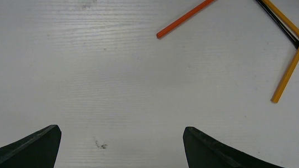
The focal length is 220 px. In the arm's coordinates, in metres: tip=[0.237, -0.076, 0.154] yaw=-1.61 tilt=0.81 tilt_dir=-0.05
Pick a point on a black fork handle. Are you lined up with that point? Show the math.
Black fork handle: pixel (271, 14)
Going straight down, the gripper lands at: (123, 110)
Gap right in the image ≈ 0.187 m
Gap up in the image ≈ 0.125 m
Image right, in the arm's axes = (cos(yaw), sin(yaw)) = (cos(-1.61), sin(-1.61)) = (-0.039, -0.999)
Image up, in the arm's axes = (-sin(yaw), cos(yaw)) = (0.999, -0.039)
Move = gap right × image right + gap up × image up = 0.187 × (-0.039, -0.999) + 0.125 × (0.999, -0.039) = (0.118, -0.192) m
Target = tip + move = (0.237, -0.076) + (0.118, -0.192) = (0.355, -0.268) m
Distance to move = √(0.118² + (-0.192)²) = 0.225 m
Lined up (within 0.02 m)? 0.225 ≥ 0.02, so no
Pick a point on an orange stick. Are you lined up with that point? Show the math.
Orange stick: pixel (204, 5)
Going straight down, the gripper lands at: (123, 110)
Gap right in the image ≈ 0.101 m
Gap up in the image ≈ 0.136 m
Image right, in the arm's axes = (cos(yaw), sin(yaw)) = (cos(-1.61), sin(-1.61)) = (-0.039, -0.999)
Image up, in the arm's axes = (-sin(yaw), cos(yaw)) = (0.999, -0.039)
Move = gap right × image right + gap up × image up = 0.101 × (-0.039, -0.999) + 0.136 × (0.999, -0.039) = (0.132, -0.106) m
Target = tip + move = (0.237, -0.076) + (0.132, -0.106) = (0.369, -0.182) m
Distance to move = √(0.132² + (-0.106)²) = 0.169 m
Lined up (within 0.02 m)? 0.169 ≥ 0.02, so no
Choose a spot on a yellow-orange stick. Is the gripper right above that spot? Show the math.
Yellow-orange stick: pixel (290, 69)
Going straight down, the gripper lands at: (123, 110)
Gap right in the image ≈ 0.216 m
Gap up in the image ≈ 0.057 m
Image right, in the arm's axes = (cos(yaw), sin(yaw)) = (cos(-1.61), sin(-1.61)) = (-0.039, -0.999)
Image up, in the arm's axes = (-sin(yaw), cos(yaw)) = (0.999, -0.039)
Move = gap right × image right + gap up × image up = 0.216 × (-0.039, -0.999) + 0.057 × (0.999, -0.039) = (0.049, -0.218) m
Target = tip + move = (0.237, -0.076) + (0.049, -0.218) = (0.286, -0.294) m
Distance to move = √(0.049² + (-0.218)²) = 0.223 m
Lined up (within 0.02 m)? 0.223 ≥ 0.02, so no
